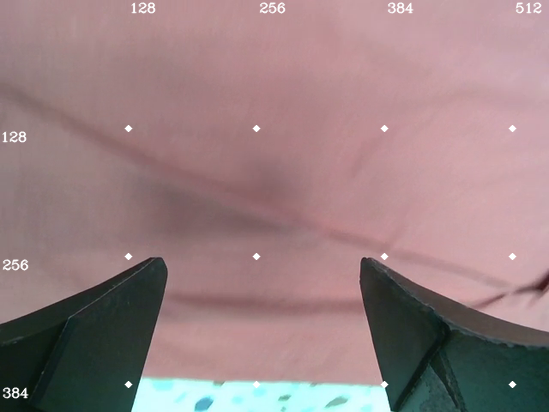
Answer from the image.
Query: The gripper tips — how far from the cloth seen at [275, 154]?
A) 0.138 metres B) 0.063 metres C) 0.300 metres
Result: B) 0.063 metres
